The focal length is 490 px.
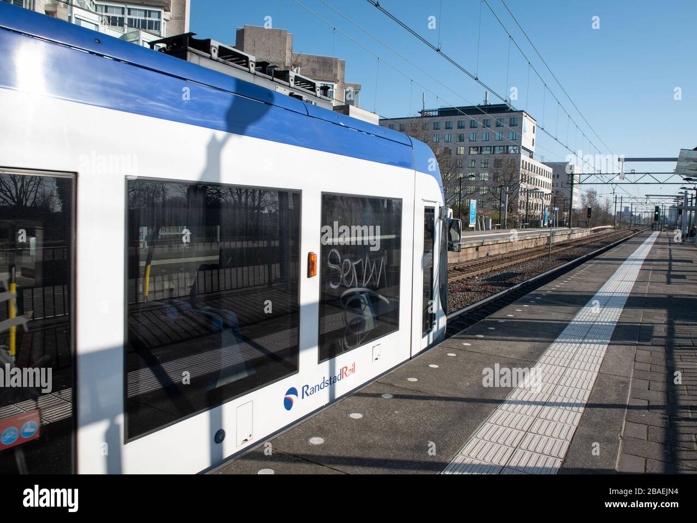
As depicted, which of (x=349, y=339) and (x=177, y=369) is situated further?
(x=349, y=339)

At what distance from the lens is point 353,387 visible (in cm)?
518

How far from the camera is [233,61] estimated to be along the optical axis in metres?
4.22

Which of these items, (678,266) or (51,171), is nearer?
(51,171)

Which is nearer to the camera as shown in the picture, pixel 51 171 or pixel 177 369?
pixel 51 171

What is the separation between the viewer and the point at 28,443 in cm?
244

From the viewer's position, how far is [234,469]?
11.7 feet

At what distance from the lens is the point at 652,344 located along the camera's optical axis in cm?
848

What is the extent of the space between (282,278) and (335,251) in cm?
81

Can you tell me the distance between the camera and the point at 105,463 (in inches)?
107

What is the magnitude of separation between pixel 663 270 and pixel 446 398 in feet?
69.7

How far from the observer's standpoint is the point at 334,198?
15.0 ft

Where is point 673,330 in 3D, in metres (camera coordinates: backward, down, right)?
(-9.64, 1.36, 6.37)

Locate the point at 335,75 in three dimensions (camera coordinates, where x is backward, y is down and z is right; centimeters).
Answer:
(-5857, -2207, -159)

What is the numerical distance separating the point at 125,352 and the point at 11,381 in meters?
0.54

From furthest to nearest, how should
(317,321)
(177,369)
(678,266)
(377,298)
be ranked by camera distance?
(678,266) > (377,298) > (317,321) > (177,369)

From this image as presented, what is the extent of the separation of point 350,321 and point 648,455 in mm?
2927

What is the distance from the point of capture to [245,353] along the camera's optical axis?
3736mm

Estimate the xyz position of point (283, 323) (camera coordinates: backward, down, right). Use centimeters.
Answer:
(-404, 51, -53)

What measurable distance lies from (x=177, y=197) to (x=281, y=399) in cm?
188

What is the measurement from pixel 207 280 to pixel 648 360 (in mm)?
6978

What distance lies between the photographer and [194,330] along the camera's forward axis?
337cm

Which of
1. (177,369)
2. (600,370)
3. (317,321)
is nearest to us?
(177,369)
